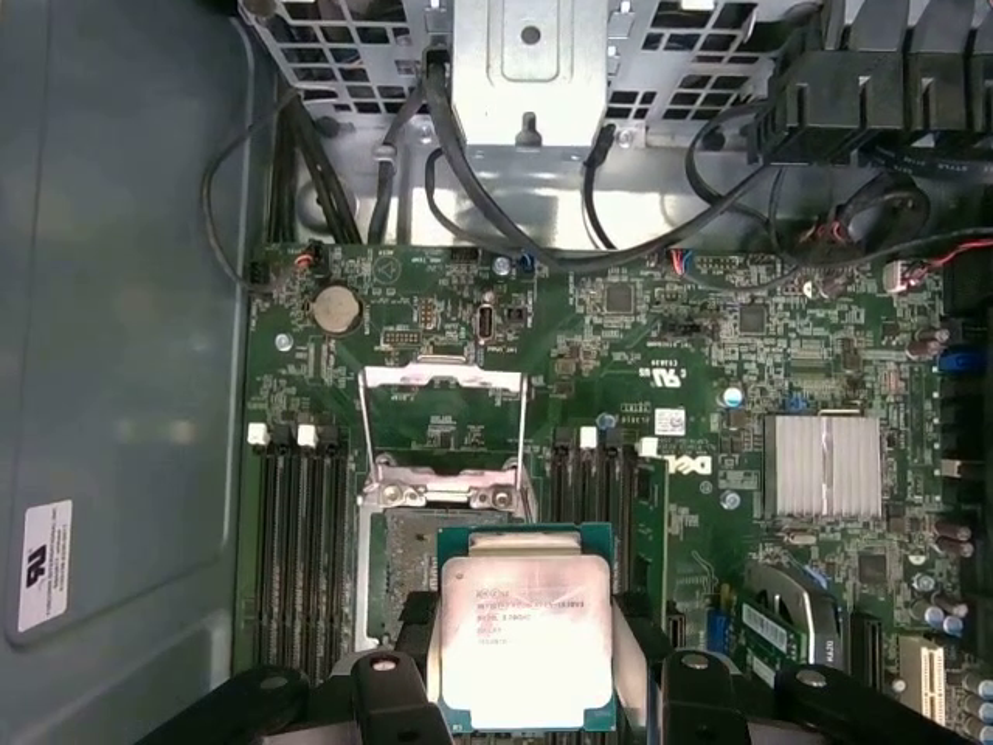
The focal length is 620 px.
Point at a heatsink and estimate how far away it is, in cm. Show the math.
Pixel: (823, 458)
Edge pixels: (767, 467), (882, 467)
Span in the image = 882 - 767 = 115 px
Physical span ~ 4.7 cm
Depth = focal length * physical span / span in the image = 620 * 4.7 / 115 = 25.3 cm
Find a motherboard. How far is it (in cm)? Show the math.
Pixel: (747, 433)
Edge pixels: (244, 455), (940, 491)
Span in the image = sqrt((940 - 244)**2 + (491 - 455)**2) = 697 px
Physical span ~ 29.9 cm
Depth = focal length * physical span / span in the image = 620 * 29.9 / 697 = 26.6 cm
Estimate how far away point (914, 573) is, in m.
0.26
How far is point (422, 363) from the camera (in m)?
0.22
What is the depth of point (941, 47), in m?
0.20
